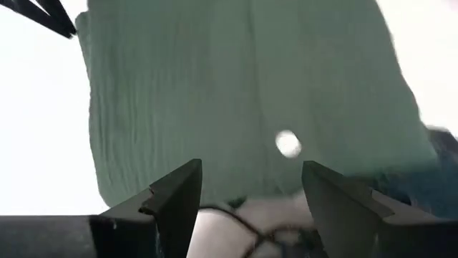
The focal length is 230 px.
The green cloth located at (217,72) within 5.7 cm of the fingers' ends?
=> no
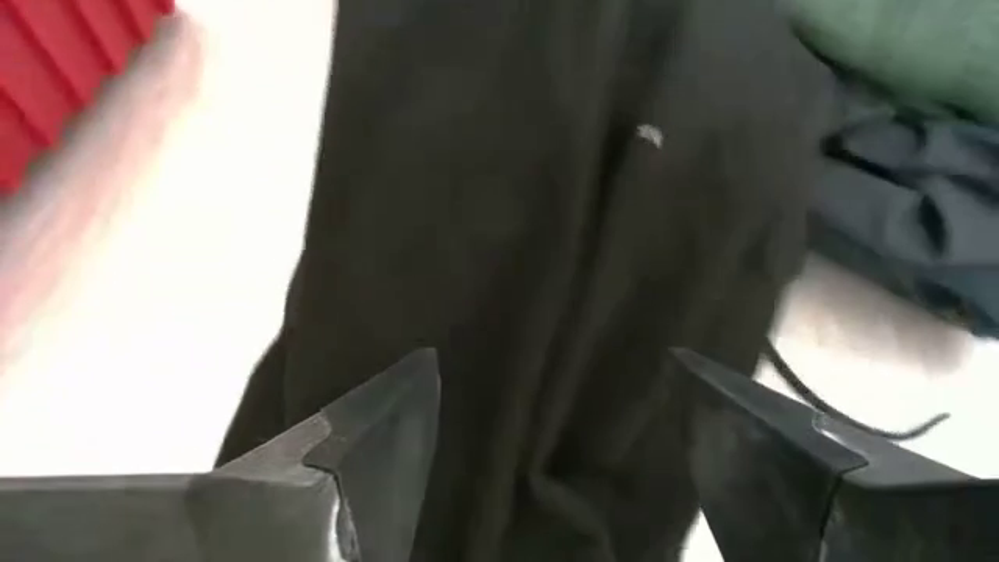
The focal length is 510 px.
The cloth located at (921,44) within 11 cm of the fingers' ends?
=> no
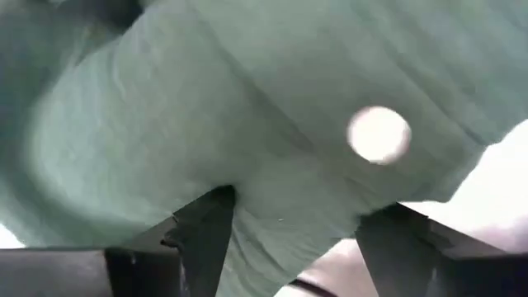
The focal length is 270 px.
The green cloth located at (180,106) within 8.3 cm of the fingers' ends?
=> yes
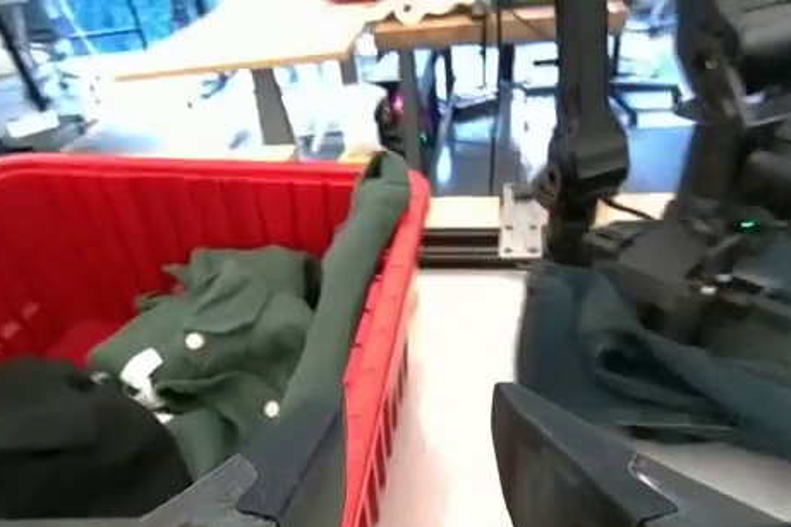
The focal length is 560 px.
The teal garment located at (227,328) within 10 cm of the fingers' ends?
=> no
